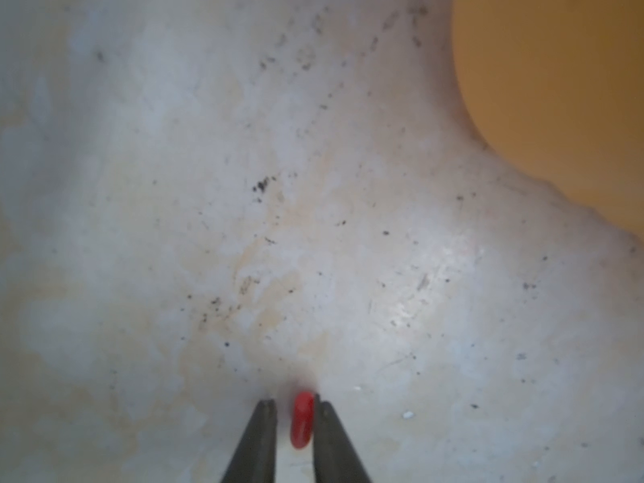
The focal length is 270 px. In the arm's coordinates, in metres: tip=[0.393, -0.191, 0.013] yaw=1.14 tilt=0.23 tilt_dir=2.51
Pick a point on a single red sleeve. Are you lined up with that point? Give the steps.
Single red sleeve: at (302, 418)
Where the gripper would land: (285, 406)
Error right in the image ≈ 0.005 m
Error up in the image ≈ -0.002 m
Image right, in the arm's axes = (cos(yaw), sin(yaw)) = (cos(1.14), sin(1.14)) = (0.418, 0.909)
Image up, in the arm's axes = (-sin(yaw), cos(yaw)) = (-0.909, 0.418)
Move = error right × image right + error up × image up = 0.005 × (0.418, 0.909) + (-0.002) × (-0.909, 0.418) = (0.004, 0.004) m
Goal = tip + move = (0.393, -0.191) + (0.004, 0.004) = (0.397, -0.187) m
Distance to move = √(0.004² + 0.004²) = 0.006 m
Lined up (within 0.02 m)? 0.006 < 0.02, so yes
